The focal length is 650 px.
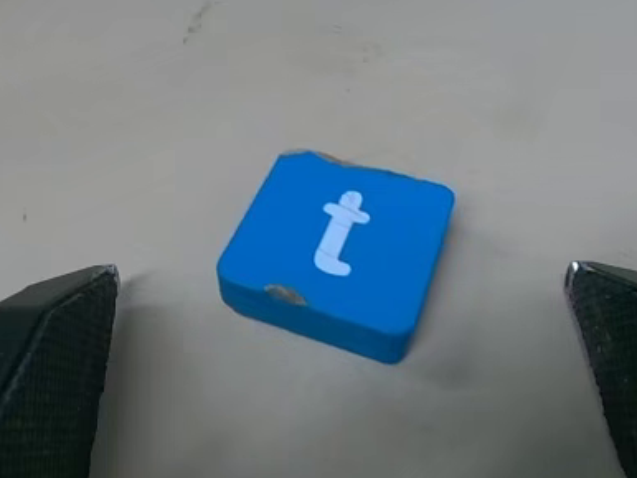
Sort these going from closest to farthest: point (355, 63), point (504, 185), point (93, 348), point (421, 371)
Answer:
point (93, 348) < point (421, 371) < point (504, 185) < point (355, 63)

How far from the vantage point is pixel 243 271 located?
0.316ft

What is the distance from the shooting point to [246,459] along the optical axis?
0.093m

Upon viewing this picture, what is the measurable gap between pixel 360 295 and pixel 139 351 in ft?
0.121

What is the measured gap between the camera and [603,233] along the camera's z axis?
117 millimetres

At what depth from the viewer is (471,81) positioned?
144 mm

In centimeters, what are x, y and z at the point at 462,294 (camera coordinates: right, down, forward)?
(2.4, 0.9, 11.1)

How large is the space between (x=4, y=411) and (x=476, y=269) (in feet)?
0.259

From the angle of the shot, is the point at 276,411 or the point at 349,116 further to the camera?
the point at 349,116

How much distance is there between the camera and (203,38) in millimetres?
154

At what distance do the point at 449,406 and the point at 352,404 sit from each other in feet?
0.047

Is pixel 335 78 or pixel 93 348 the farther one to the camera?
pixel 335 78

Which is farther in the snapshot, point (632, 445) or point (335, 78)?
point (335, 78)

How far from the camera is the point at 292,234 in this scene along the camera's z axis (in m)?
0.101

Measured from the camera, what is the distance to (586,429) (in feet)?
0.316

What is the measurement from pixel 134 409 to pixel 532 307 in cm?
6.5

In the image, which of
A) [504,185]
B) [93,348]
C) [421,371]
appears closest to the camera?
[93,348]

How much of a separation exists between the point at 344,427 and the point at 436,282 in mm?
31

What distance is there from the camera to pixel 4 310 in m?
0.072

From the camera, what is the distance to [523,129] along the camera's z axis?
134mm

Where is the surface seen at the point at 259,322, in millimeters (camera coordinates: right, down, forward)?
(-10, 14, 108)

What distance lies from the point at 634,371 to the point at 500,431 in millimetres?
21

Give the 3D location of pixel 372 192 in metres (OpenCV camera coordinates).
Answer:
(0.009, -0.008, 0.107)
